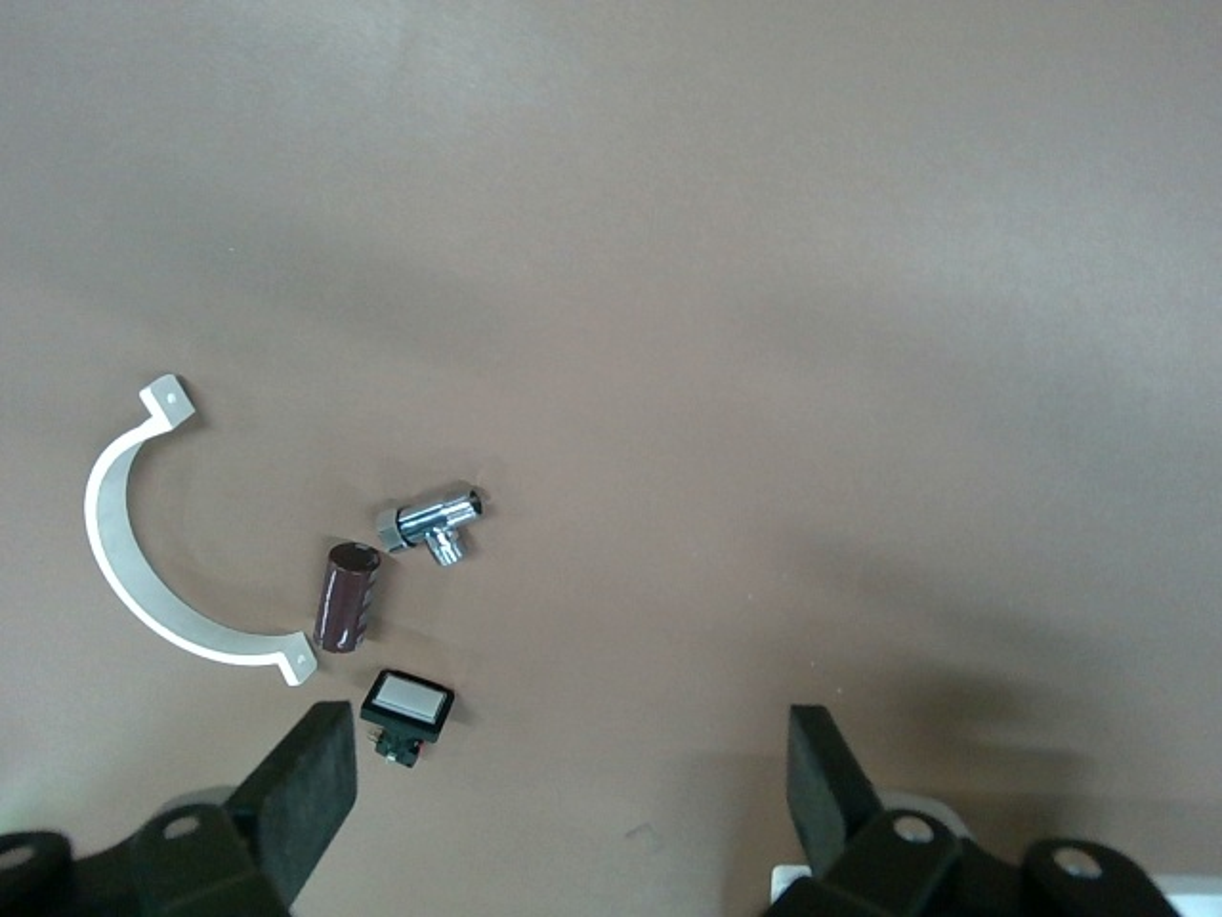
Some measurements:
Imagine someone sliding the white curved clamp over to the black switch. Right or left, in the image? Right
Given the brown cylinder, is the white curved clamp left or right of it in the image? Left
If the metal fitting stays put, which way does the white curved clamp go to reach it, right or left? Right
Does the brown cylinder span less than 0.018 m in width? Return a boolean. False
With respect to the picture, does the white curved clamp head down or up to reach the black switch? Down
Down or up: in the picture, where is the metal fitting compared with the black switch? Up
